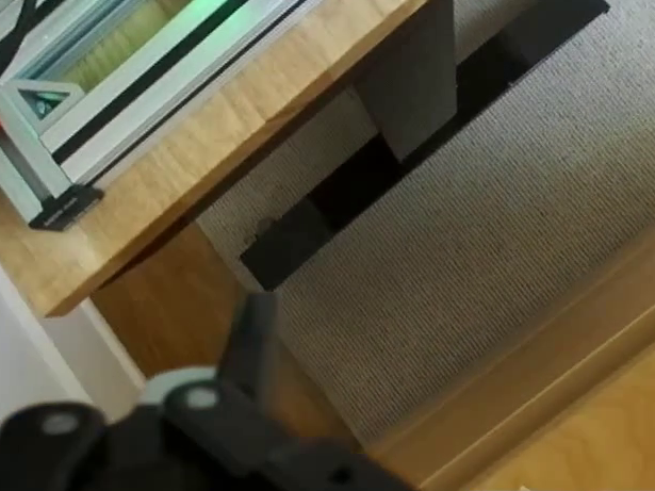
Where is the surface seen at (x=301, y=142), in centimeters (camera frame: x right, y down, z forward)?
(-4.1, -16.7, 126.3)

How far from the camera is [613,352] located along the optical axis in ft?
1.464

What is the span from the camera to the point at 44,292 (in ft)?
1.669

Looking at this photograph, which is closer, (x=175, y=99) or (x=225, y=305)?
(x=175, y=99)

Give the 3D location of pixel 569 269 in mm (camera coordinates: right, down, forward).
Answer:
(360, 37, 1160)

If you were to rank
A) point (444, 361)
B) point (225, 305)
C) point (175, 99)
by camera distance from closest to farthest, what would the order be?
point (175, 99) < point (444, 361) < point (225, 305)

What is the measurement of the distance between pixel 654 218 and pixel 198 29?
88.5 centimetres

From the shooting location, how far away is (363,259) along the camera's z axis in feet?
4.012

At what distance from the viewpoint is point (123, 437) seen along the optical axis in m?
0.114

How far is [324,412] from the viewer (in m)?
1.225

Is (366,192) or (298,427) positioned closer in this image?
(366,192)

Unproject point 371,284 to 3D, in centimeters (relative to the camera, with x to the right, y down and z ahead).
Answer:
(6.8, 6.2, 122.0)

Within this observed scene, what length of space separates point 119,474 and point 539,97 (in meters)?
1.152

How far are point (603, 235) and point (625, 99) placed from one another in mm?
206

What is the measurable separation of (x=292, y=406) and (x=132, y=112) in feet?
2.766

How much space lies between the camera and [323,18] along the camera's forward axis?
48.0 cm

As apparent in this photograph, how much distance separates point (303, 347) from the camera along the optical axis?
1.243 meters

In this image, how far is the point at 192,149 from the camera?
49.2cm

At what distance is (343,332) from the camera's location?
4.031 ft

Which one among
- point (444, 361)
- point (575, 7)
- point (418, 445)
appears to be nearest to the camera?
point (418, 445)

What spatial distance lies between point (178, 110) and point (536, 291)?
81.4 centimetres

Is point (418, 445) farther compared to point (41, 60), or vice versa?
point (418, 445)

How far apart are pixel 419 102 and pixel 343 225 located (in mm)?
343
